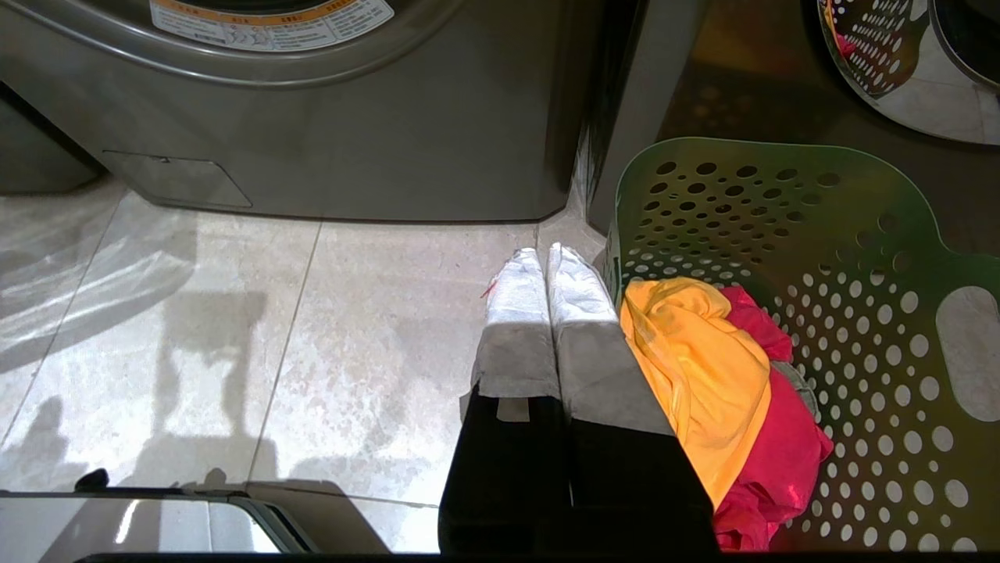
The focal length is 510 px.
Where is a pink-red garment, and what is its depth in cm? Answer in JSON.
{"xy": [769, 495], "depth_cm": 52.2}
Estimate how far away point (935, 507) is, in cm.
38.7
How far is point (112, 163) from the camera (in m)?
0.692
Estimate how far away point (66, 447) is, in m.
0.654
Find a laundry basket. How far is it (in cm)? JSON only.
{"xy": [797, 221], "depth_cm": 54.9}
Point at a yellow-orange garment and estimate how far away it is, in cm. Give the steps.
Pixel: (703, 360)
Edge pixels: (661, 281), (750, 449)
Size in the image = √((750 − 661)² + (449 − 281)²) = 190 px
Physical size ≈ 20.5 cm
Distance = focal length × physical size ÷ size in the image = 510 × 20.5 ÷ 190 = 55.0 cm
